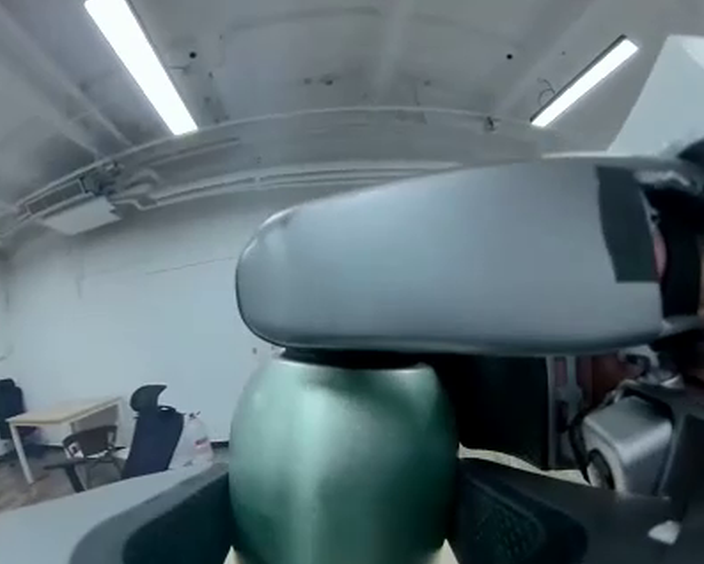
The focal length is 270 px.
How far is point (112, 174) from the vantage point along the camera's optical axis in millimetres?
2254

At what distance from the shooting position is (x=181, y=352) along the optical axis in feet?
8.52

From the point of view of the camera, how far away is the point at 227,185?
8.291 ft

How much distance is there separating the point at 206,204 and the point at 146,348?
1.83 meters

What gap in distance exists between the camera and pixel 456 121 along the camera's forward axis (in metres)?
3.06

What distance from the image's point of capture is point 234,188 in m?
2.60

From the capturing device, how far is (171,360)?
100.67 inches

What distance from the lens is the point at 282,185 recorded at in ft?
8.85

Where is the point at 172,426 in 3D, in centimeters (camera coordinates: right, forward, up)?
(-91.8, 106.5, -70.5)

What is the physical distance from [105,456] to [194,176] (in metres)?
3.04

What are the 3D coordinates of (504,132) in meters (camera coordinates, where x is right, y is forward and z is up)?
(2.034, 3.242, 2.087)

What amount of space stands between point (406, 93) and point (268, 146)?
1737mm

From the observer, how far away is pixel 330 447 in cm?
6.6

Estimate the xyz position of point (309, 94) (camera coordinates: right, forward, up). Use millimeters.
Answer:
(-448, 2757, 2106)

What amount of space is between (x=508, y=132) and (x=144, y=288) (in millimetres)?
4989

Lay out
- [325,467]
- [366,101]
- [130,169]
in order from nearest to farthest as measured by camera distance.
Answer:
[325,467] → [130,169] → [366,101]

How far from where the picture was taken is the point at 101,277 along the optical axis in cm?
260.2

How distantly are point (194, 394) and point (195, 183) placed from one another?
7.360 feet

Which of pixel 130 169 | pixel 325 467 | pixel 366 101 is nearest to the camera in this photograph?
pixel 325 467

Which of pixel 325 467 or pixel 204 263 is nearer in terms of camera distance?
pixel 325 467

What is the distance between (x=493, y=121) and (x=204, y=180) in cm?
284.7

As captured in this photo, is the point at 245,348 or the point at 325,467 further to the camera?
the point at 245,348

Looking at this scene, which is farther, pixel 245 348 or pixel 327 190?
pixel 327 190
